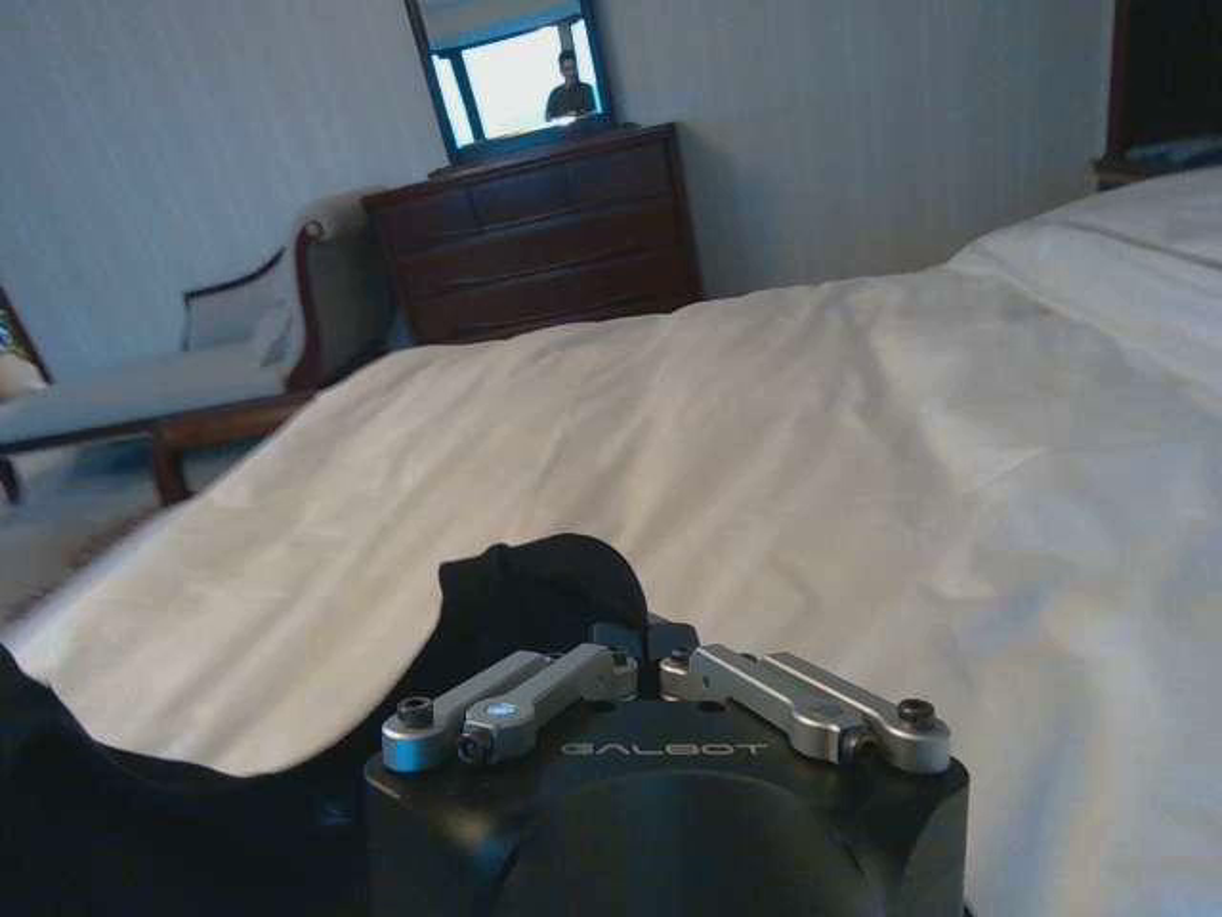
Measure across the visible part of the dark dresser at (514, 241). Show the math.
Real size: about 111.2 cm
Opposite edges: (388, 262), (686, 213)
Apparent size = sqrt((686 - 388)^2 + (262 - 213)^2) = 302 px
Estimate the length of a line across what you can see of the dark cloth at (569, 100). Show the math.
Real size: about 18.7 cm
Opposite edges: (546, 104), (593, 96)
Apparent size = sqrt((593 - 546)^2 + (104 - 96)^2) = 48 px
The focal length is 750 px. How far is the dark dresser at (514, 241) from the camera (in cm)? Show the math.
Depth = focal length * real size / apparent size = 750 * 111.2 / 302 = 276.2 cm
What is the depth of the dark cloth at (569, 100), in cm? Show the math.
Depth = focal length * real size / apparent size = 750 * 18.7 / 48 = 292.2 cm
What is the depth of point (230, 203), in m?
3.244
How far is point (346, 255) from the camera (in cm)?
276.5
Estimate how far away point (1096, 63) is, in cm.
267.3
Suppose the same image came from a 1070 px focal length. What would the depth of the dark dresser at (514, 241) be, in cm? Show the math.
Depth = focal length * real size / apparent size = 1070 * 111.2 / 302 = 394.0 cm
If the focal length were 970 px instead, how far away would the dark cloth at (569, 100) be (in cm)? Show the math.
Depth = focal length * real size / apparent size = 970 * 18.7 / 48 = 377.9 cm
